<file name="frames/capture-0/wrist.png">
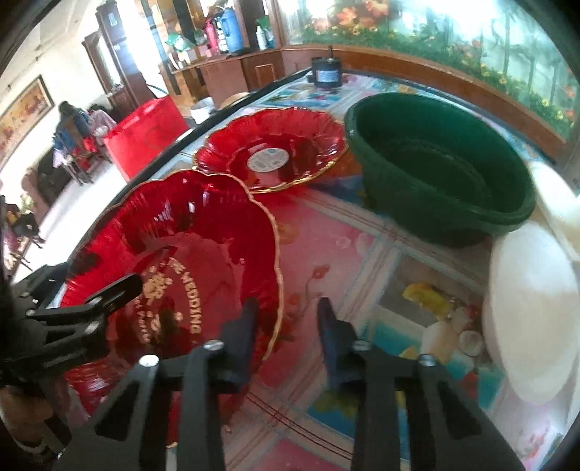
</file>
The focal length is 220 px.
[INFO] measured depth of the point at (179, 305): 5.6 inches
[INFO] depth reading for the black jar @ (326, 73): 12.7 inches
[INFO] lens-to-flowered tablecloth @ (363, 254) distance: 6.2 inches
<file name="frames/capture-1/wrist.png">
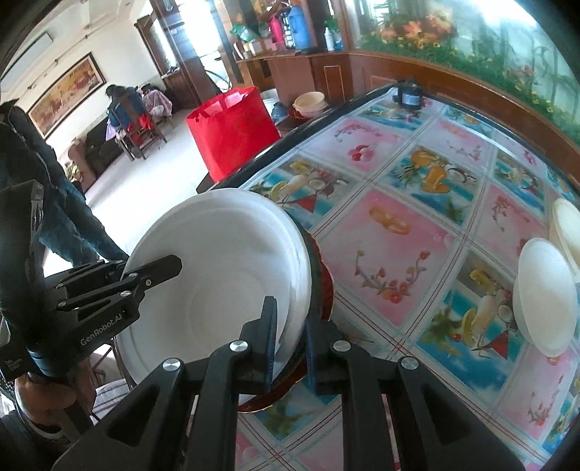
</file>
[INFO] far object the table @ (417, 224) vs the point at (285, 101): the point at (285, 101)
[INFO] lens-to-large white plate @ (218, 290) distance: 6.9 inches
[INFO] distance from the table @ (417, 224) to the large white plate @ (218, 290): 8.7 inches
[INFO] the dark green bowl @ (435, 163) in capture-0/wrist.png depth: 7.8 inches
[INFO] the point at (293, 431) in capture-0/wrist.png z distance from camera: 3.9 inches
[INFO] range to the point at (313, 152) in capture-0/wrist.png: 8.8 inches
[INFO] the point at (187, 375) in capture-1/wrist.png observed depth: 2.5 inches
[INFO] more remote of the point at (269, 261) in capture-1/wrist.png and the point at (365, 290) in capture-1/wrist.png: the point at (365, 290) in capture-1/wrist.png
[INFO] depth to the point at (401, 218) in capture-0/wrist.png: 6.0 inches
